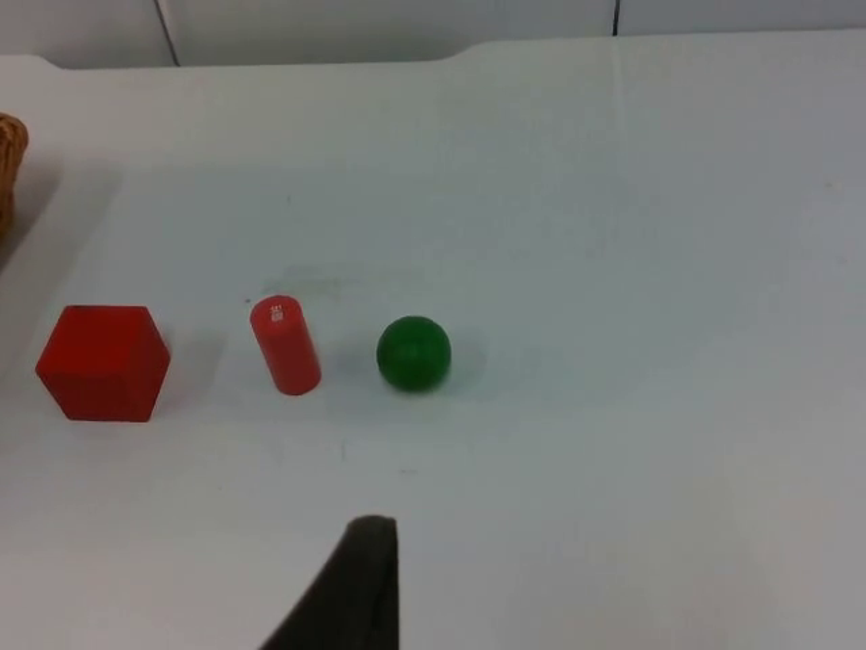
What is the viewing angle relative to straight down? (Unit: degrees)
About 42°.
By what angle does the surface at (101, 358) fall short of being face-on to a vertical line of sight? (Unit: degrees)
About 3°.
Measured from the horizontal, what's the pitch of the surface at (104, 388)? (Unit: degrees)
About 89°.
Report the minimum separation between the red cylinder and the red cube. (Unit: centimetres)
About 7 centimetres.
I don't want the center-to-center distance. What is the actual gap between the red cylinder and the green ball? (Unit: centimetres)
About 4 centimetres.
